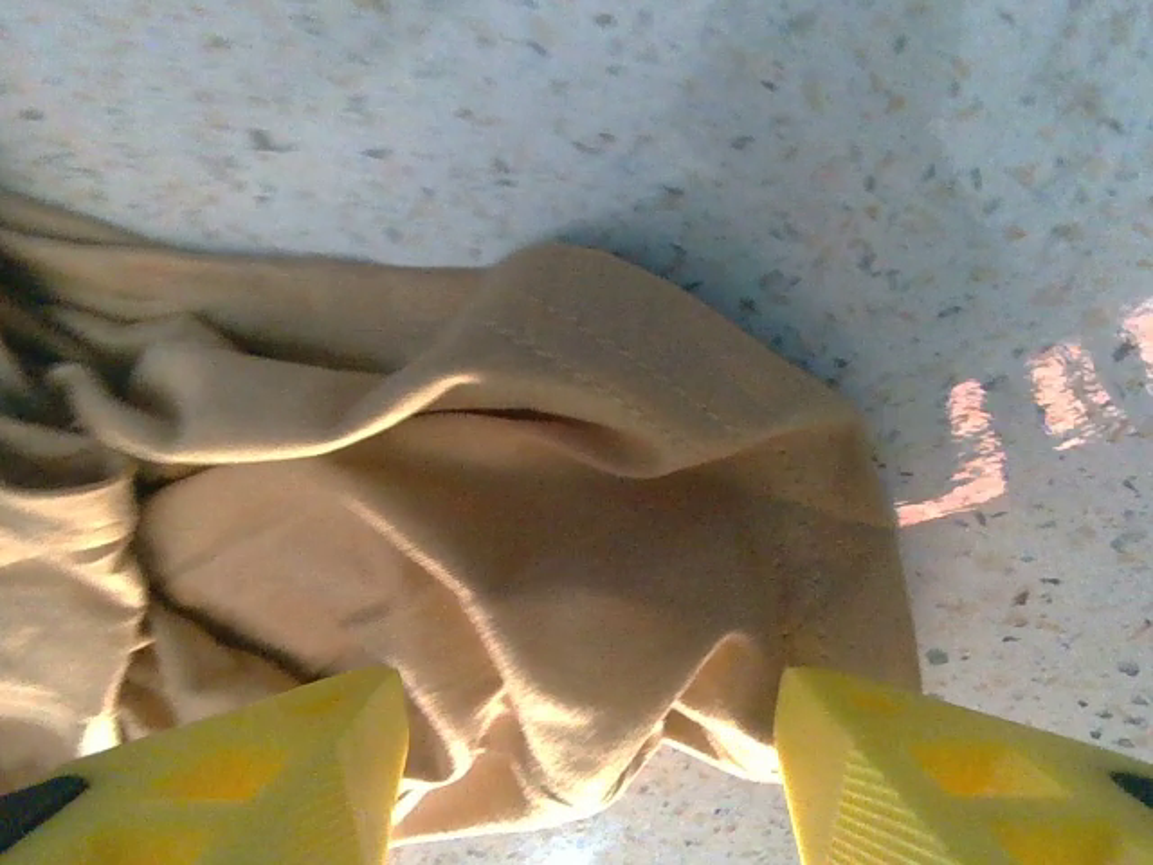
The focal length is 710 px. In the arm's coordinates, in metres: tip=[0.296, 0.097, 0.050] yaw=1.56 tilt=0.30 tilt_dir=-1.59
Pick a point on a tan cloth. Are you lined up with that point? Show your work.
Tan cloth: at (523, 482)
Where the gripper would land: (623, 615)
Gap right in the image ≈ -0.018 m
Gap up in the image ≈ 0.016 m
Image right, in the arm's axes = (cos(yaw), sin(yaw)) = (cos(1.56), sin(1.56)) = (0.011, 1.000)
Image up, in the arm's axes = (-sin(yaw), cos(yaw)) = (-1.000, 0.011)
Move = gap right × image right + gap up × image up = -0.018 × (0.011, 1.000) + 0.016 × (-1.000, 0.011) = (-0.016, -0.018) m
New position = tip + move = (0.296, 0.097) + (-0.016, -0.018) = (0.280, 0.079) m
Distance to move = √((-0.016)² + (-0.018)²) = 0.024 m
Lined up (within 0.02 m)? 0.024 ≥ 0.02, so no
